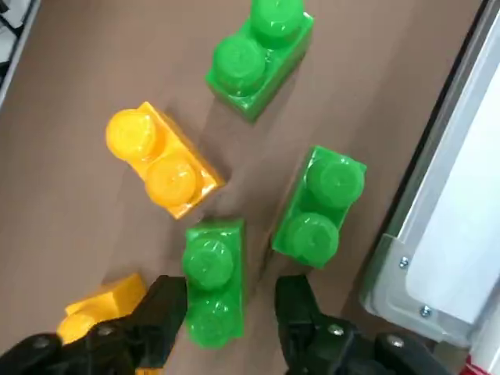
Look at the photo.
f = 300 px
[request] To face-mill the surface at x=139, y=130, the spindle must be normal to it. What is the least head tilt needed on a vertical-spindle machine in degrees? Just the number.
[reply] 8
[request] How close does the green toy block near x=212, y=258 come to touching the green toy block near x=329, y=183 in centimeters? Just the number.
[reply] 1.6
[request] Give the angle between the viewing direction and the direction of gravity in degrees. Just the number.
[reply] 4
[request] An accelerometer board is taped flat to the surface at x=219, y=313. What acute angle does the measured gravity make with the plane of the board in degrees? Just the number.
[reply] 56
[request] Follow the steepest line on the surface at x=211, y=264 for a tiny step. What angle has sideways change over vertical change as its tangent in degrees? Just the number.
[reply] 75
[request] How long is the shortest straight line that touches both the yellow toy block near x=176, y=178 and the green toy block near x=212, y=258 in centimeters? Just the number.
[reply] 0.9
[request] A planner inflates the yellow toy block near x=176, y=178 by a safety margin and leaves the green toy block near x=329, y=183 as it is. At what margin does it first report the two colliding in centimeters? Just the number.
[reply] 3.8
